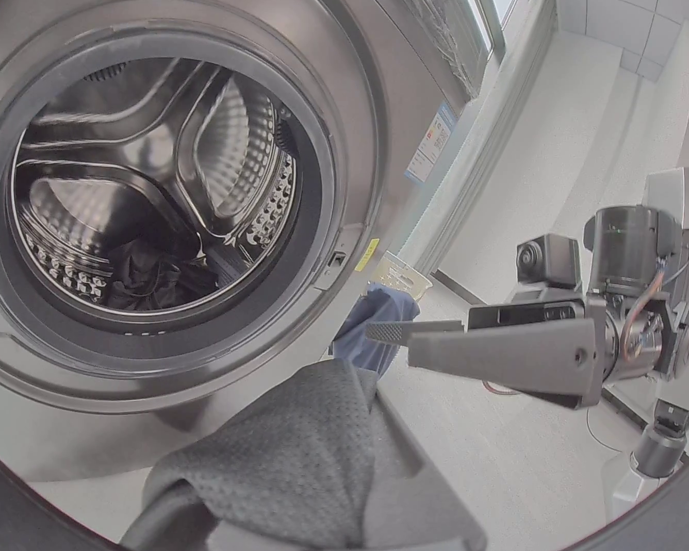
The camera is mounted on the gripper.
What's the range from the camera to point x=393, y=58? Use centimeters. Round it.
19 cm.
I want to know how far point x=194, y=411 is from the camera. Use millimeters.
335 mm.
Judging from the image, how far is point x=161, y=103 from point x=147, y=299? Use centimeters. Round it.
29 cm.
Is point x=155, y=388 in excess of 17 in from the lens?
No.
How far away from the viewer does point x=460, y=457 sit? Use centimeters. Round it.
73 cm.
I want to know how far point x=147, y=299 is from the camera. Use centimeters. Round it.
33 cm.
